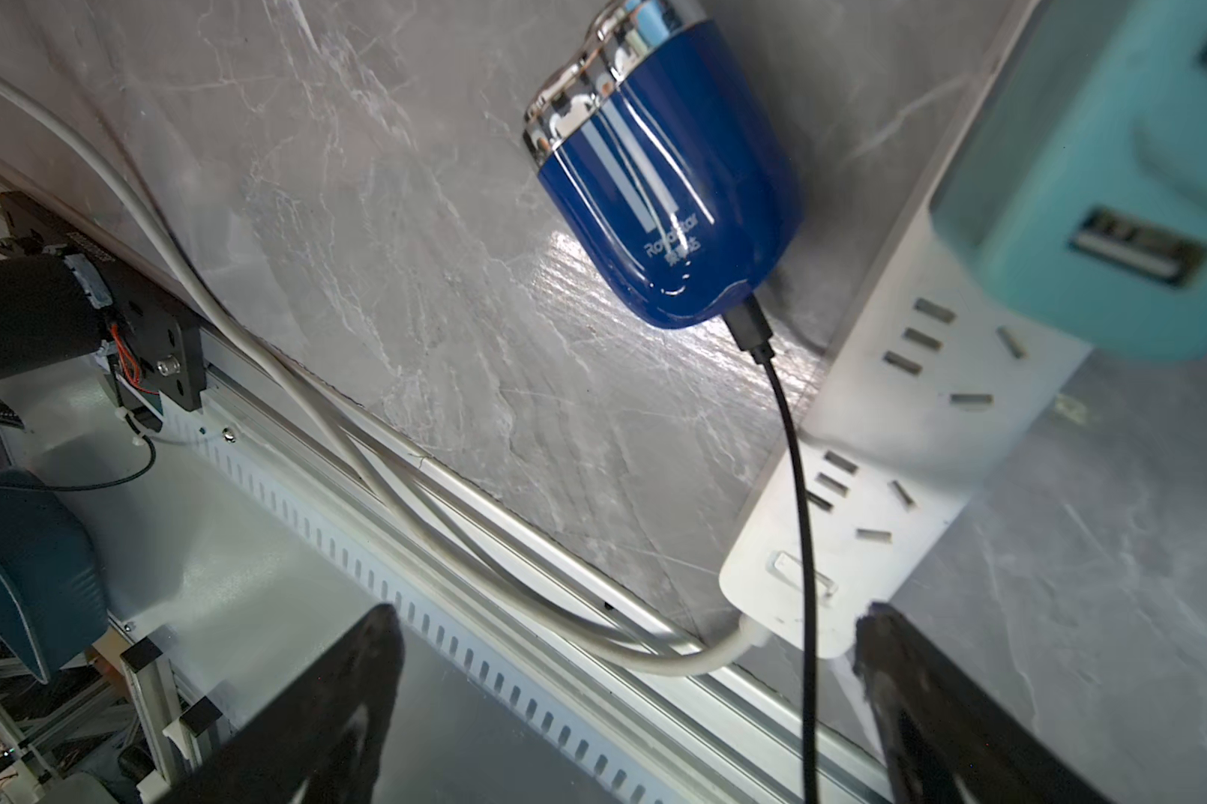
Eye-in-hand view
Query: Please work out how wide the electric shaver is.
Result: Something like 2.0 in.
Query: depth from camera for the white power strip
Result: The camera is 4.7 in from the white power strip.
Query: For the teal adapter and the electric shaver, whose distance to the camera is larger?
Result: The electric shaver sits farther back.
